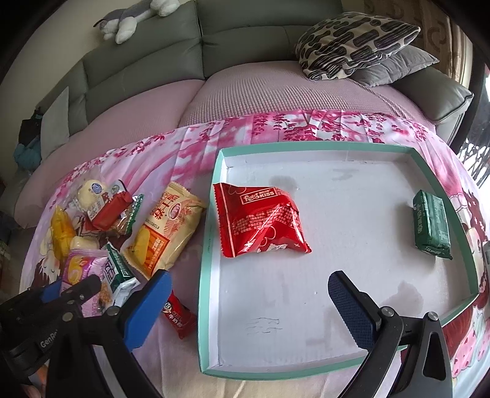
[request] Which way should a wrist camera swing, left or right, to re-center its view from the red packet near (260, 220) to the small red candy near (179, 315)?
[reply] left
[request] If we keep only the pixel columns to the right of the small red candy near (179, 315)'s center, is the red packet near (260, 220)'s center kept?
[reply] yes
